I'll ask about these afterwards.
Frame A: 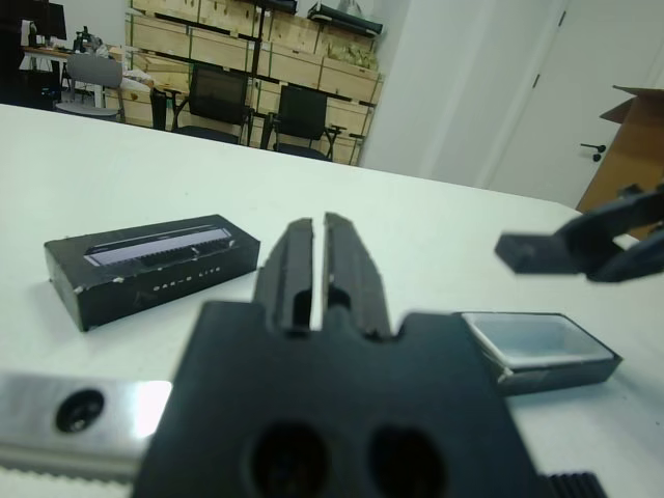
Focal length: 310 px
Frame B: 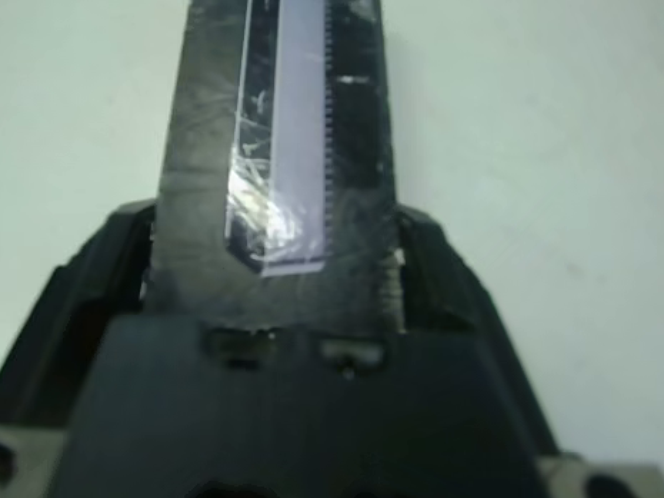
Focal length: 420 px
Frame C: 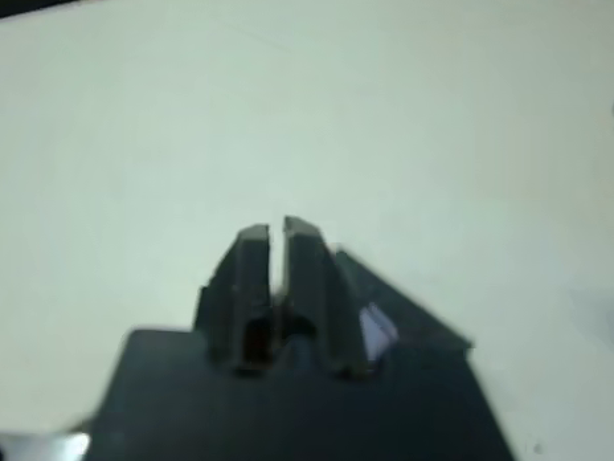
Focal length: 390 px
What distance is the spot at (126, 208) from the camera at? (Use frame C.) I'd say 21.1 cm.
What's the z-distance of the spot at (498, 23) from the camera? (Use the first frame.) The camera is 231.3 cm from the spot at (498, 23).
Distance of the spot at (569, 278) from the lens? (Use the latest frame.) Its depth is about 18.2 cm.
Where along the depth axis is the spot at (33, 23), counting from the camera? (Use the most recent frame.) It's 41.6 cm away.
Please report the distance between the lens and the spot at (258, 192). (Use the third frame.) Close to 22.6 cm.
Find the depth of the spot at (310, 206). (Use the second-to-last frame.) That's 9.2 cm.
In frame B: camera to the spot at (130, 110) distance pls About 13.0 cm.
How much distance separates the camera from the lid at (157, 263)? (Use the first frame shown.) Around 17.3 cm.
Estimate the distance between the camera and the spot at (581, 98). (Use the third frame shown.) Approximately 32.3 cm.
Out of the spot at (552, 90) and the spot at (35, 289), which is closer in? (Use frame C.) The spot at (35, 289) is nearer the lens.
